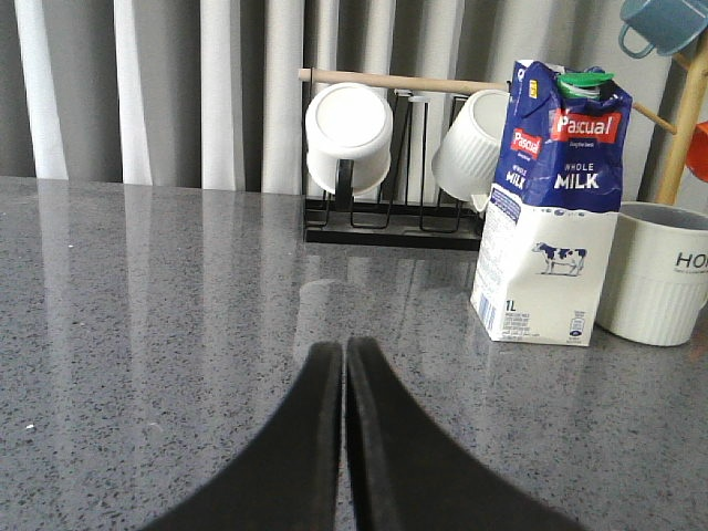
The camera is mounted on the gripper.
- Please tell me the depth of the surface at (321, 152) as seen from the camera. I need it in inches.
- It's about 20.7 in away.
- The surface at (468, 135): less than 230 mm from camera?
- No
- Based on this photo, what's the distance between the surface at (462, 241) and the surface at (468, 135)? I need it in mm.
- About 122 mm.
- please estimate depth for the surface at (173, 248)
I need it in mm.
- The camera is 544 mm from the surface at (173, 248).
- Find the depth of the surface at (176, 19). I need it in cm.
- It's about 70.0 cm away.
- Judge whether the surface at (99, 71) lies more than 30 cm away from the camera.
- Yes
